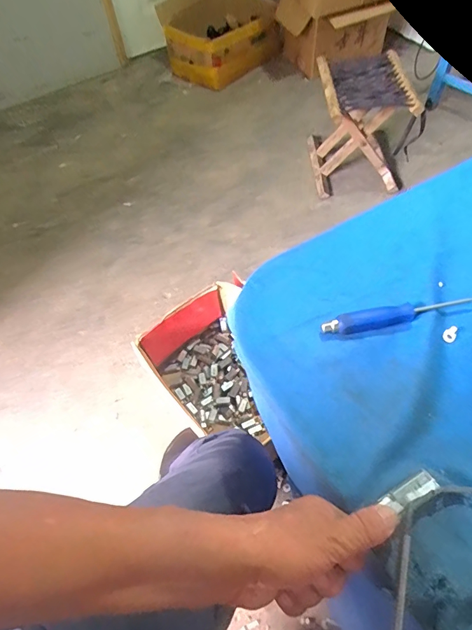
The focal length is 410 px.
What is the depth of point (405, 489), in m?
0.310
